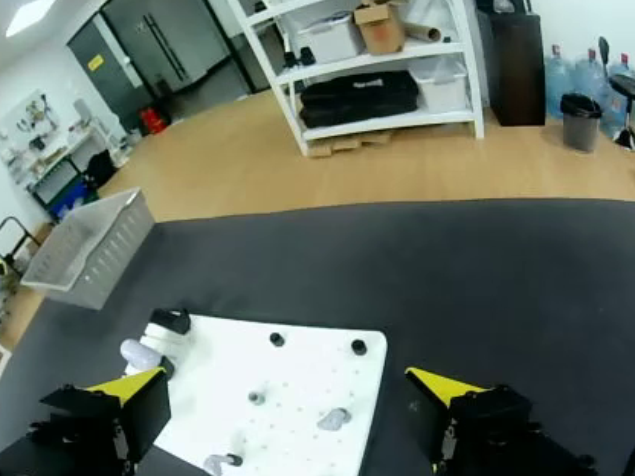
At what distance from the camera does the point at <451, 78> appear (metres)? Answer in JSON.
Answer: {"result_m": 1.515}
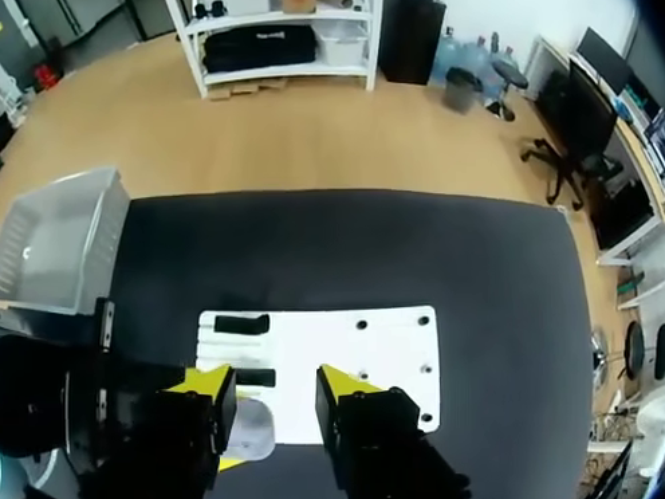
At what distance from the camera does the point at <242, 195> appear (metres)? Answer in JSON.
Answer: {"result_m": 0.410}
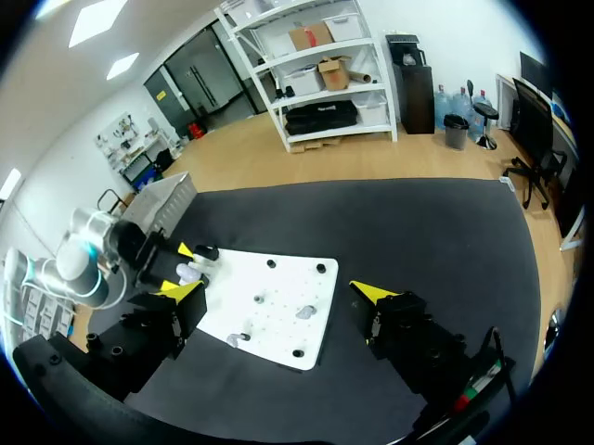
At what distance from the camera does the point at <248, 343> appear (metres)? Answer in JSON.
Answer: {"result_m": 0.230}
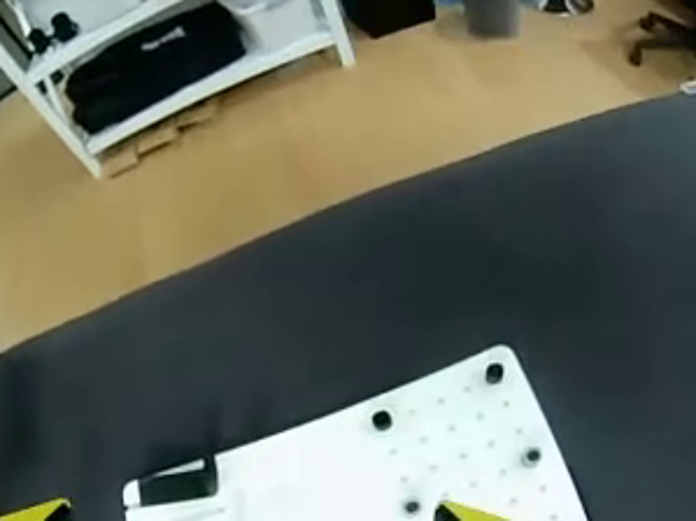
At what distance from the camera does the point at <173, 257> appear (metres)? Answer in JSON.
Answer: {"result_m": 1.512}
